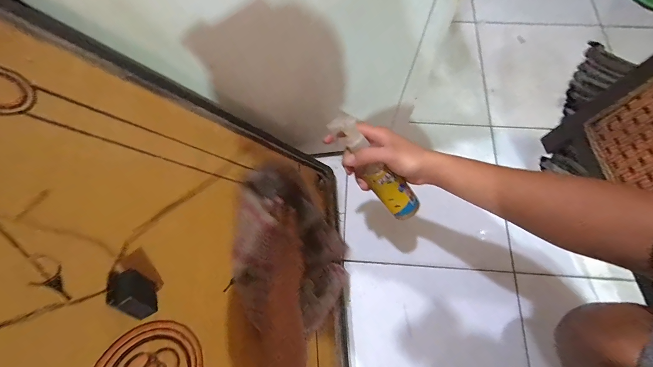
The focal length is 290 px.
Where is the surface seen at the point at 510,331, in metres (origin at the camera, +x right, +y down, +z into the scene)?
(0.399, 0.323, 0.623)

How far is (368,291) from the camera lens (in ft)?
2.168

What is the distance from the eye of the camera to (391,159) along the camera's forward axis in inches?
14.91

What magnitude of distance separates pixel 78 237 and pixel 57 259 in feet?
0.086

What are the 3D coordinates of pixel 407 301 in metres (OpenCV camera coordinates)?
(0.184, 0.268, 0.649)

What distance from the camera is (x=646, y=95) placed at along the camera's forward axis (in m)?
0.537

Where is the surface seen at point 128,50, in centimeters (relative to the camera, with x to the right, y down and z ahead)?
(-27.7, -18.7, 40.1)

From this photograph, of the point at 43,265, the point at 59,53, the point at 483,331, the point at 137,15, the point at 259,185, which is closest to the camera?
the point at 43,265

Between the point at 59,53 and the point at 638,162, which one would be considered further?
the point at 638,162

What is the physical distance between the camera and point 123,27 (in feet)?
1.244

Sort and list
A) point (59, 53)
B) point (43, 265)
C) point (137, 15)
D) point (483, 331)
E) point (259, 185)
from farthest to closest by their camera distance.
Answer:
point (483, 331) > point (259, 185) > point (137, 15) > point (59, 53) > point (43, 265)

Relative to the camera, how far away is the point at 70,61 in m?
0.337

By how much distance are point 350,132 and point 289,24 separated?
0.250 m

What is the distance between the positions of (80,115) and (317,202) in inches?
16.43

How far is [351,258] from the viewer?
0.693 meters

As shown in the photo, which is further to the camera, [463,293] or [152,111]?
[463,293]

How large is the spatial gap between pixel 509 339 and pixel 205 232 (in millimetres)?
660

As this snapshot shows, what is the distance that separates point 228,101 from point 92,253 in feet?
1.128

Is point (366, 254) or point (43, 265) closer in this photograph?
point (43, 265)

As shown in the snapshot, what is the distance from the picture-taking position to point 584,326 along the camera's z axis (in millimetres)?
314

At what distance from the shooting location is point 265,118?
0.585 metres

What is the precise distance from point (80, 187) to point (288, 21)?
0.389 meters

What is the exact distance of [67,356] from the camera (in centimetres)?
29.5
